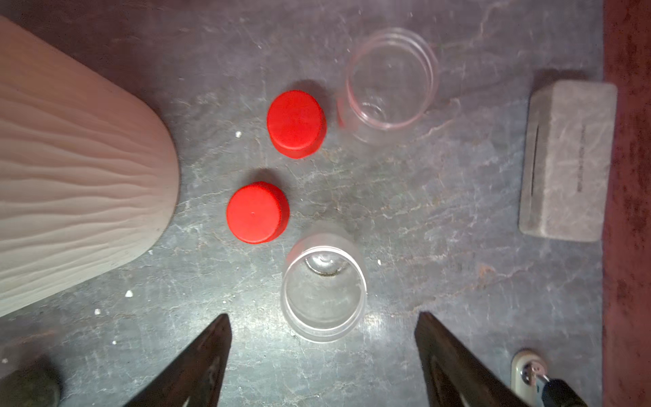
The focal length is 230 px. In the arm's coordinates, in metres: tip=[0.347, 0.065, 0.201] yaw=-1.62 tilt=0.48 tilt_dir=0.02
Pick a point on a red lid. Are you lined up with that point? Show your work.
Red lid: pixel (295, 116)
Where the gripper would land: (328, 245)
Offset right in the picture ≈ -0.038 m
Offset up in the picture ≈ 0.140 m
Picture right, in the arm's axes = (cos(yaw), sin(yaw)) = (cos(-1.62), sin(-1.62)) = (-0.049, -0.999)
Picture up, in the arm's axes = (-sin(yaw), cos(yaw)) = (0.999, -0.049)
Move = offset right · picture right + offset up · picture up = -0.038 · (-0.049, -0.999) + 0.140 · (0.999, -0.049) = (0.142, 0.031) m
Target = tip + move = (0.347, 0.065) + (0.142, 0.031) = (0.489, 0.096) m
Distance to move = √(0.142² + 0.031²) = 0.145 m
Lined up (within 0.02 m)? 0.145 ≥ 0.02, so no
